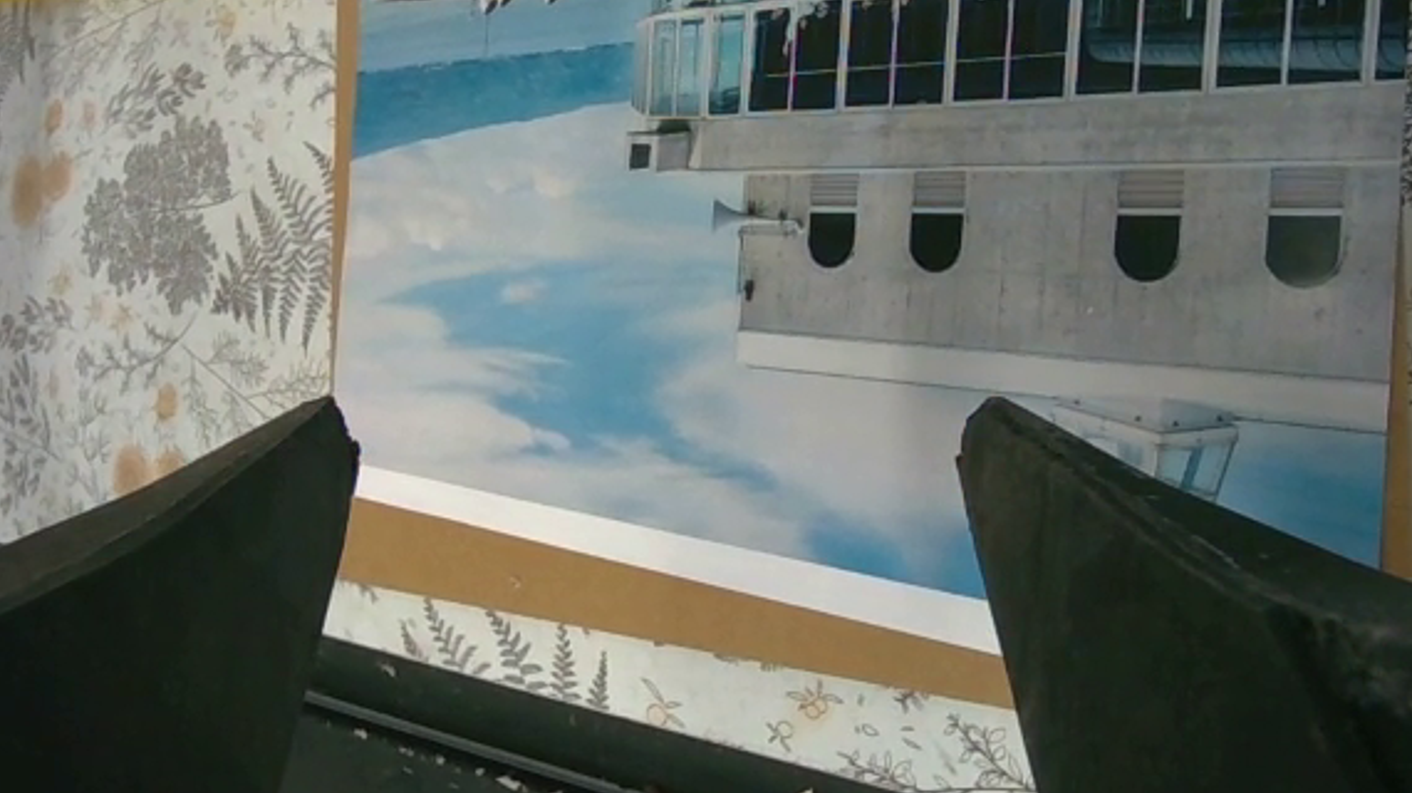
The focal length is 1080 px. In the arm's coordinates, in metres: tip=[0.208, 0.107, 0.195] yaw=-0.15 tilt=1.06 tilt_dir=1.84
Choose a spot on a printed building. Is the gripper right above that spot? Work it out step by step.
Printed building: pixel (1031, 63)
Going straight down, the gripper lands at: (1053, 383)
Gap right in the image ≈ -0.004 m
Gap up in the image ≈ 0.091 m
Image right, in the arm's axes = (cos(yaw), sin(yaw)) = (cos(-0.15), sin(-0.15)) = (0.989, -0.149)
Image up, in the arm's axes = (-sin(yaw), cos(yaw)) = (0.149, 0.989)
Move = gap right × image right + gap up × image up = -0.004 × (0.989, -0.149) + 0.091 × (0.149, 0.989) = (0.010, 0.091) m
New position = tip + move = (0.208, 0.107) + (0.010, 0.091) = (0.218, 0.198) m
Length of the move = √(0.010² + 0.091²) = 0.092 m
Lined up (within 0.02 m)? 0.092 ≥ 0.02, so no
